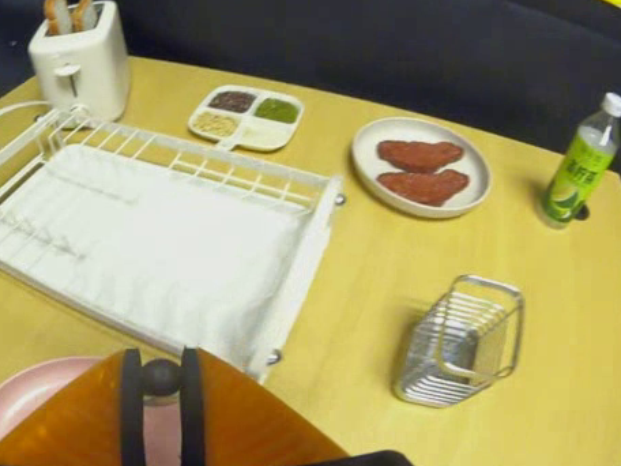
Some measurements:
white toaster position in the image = <81, 57>
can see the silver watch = False
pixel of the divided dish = <247, 119>
